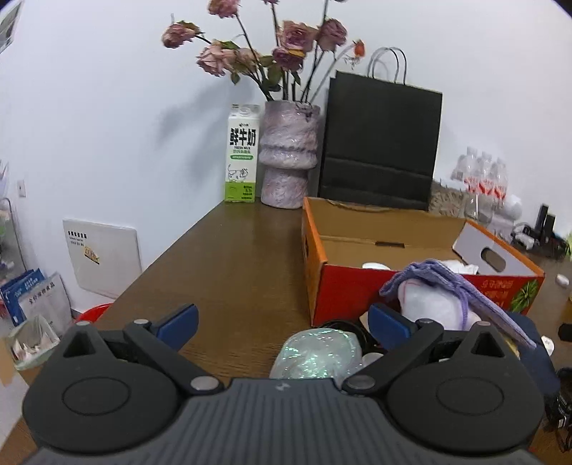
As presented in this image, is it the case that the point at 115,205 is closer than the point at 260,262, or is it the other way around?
the point at 260,262

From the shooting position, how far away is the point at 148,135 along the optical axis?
2.260ft

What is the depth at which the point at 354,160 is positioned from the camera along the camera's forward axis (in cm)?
55.3

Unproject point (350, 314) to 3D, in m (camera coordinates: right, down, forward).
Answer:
(0.063, 0.071, 0.240)

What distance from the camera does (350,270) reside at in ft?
0.717

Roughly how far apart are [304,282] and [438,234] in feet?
0.989

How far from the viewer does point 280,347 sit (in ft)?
0.739

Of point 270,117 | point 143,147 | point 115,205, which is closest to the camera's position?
point 270,117

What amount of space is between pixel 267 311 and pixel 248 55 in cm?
52.8

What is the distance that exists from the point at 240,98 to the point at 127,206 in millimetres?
514

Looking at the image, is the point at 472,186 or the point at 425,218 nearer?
the point at 425,218

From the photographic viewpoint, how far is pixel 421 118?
0.492 metres

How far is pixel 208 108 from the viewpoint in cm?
64.6

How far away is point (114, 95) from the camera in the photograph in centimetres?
64.3

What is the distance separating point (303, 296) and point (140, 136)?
71.5 cm

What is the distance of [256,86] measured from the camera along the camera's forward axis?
612mm

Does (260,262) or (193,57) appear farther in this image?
(193,57)

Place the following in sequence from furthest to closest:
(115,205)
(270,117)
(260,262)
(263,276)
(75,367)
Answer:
1. (115,205)
2. (270,117)
3. (260,262)
4. (263,276)
5. (75,367)

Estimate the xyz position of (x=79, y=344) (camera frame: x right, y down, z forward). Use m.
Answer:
(-0.074, 0.038, 0.070)

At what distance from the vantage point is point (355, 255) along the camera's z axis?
40.8 centimetres

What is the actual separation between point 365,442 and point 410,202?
1.995 feet

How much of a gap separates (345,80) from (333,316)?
0.494 metres

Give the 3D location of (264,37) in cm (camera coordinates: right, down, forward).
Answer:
(-5.2, -53.1, 55.5)
